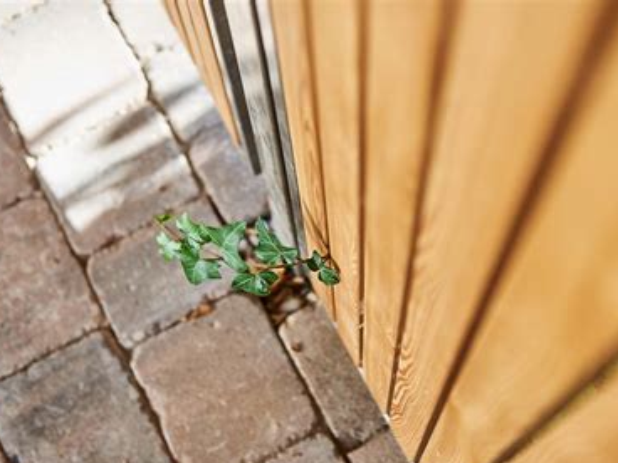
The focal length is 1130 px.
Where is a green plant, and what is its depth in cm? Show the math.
Pixel: (225, 252)
Edge pixels: (157, 239), (340, 277)
Span in pixels = √((340 − 157)² + (277 − 239)²) = 187 px
Physical span ≈ 15.4 cm
Distance from the camera = focal length × physical span ÷ span in pixels = 1130 × 15.4 ÷ 187 = 93.1 cm
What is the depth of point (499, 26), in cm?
51.5
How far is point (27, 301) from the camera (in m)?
1.072
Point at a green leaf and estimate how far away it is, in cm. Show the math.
Pixel: (229, 244)
Edge pixels: (222, 227), (240, 270)
Span in pixels = √((240 − 222)² + (270 − 227)²) = 47 px
Physical span ≈ 3.9 cm
Distance from the camera = focal length × physical span ÷ span in pixels = 1130 × 3.9 ÷ 47 = 93.8 cm
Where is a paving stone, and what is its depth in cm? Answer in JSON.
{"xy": [224, 391], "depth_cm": 103.5}
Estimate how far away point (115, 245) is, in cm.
109.0
